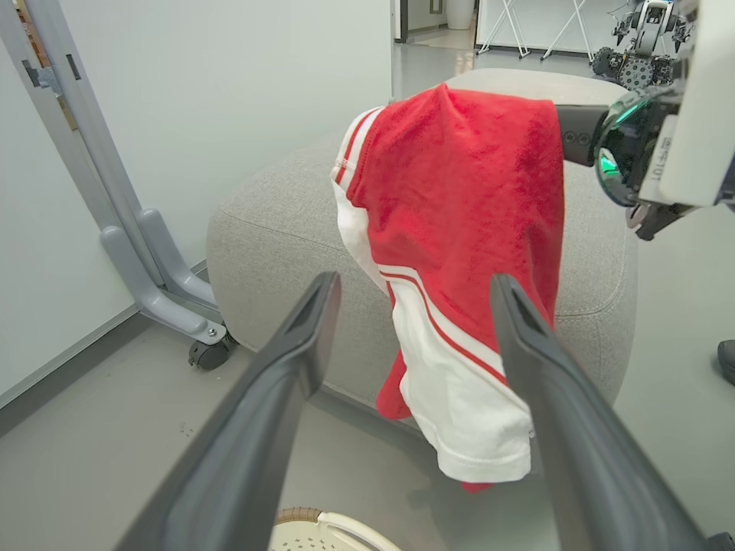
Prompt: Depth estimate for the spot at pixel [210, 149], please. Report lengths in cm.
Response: 79.5 centimeters

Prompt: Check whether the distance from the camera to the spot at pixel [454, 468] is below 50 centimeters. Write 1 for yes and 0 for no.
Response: 1

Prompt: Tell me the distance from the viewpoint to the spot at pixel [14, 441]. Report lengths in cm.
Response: 62.6 centimeters

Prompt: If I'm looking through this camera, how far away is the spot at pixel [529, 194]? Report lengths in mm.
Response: 176 millimeters

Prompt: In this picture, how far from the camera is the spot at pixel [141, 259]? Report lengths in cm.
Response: 73.6 centimeters

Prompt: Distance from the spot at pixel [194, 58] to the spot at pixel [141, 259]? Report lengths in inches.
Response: 15.2 inches

